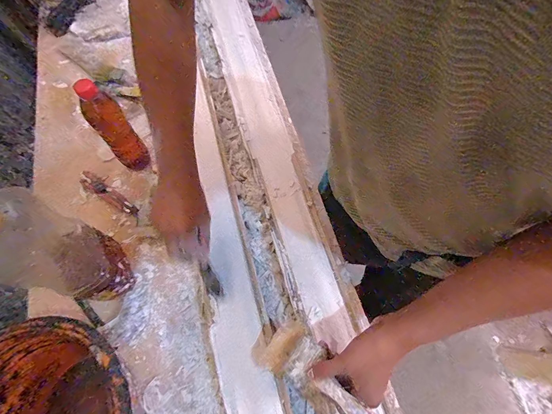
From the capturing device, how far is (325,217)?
0.614 metres

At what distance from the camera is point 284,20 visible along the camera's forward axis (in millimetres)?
2120

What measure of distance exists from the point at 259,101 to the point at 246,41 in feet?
0.690

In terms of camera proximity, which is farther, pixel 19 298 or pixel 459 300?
pixel 19 298

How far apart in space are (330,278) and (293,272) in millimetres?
67

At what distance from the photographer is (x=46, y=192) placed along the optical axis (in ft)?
2.062

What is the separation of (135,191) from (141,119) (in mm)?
195

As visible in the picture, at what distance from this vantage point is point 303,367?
1.338ft

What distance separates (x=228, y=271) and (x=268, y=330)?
0.400ft

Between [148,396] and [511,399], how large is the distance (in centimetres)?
147.0

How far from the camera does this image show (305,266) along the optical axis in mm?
546

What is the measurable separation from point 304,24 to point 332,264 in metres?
2.153

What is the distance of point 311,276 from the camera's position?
1.764ft

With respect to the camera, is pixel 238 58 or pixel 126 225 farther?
pixel 238 58

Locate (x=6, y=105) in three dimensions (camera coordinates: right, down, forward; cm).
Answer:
(-116.4, -44.0, 127.8)

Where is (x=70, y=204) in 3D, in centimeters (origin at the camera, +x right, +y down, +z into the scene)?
(-43.9, -0.5, 63.2)

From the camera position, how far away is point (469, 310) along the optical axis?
0.333 m

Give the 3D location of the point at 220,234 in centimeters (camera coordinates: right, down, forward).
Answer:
(-10.5, 5.2, 56.3)

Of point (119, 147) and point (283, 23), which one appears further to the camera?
point (283, 23)

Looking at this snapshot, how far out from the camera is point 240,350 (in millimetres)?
484

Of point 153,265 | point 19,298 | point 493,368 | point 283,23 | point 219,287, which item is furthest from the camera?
point 283,23

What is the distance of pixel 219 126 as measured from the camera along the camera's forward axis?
699 mm

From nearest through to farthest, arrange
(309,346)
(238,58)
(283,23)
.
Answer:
(309,346)
(238,58)
(283,23)
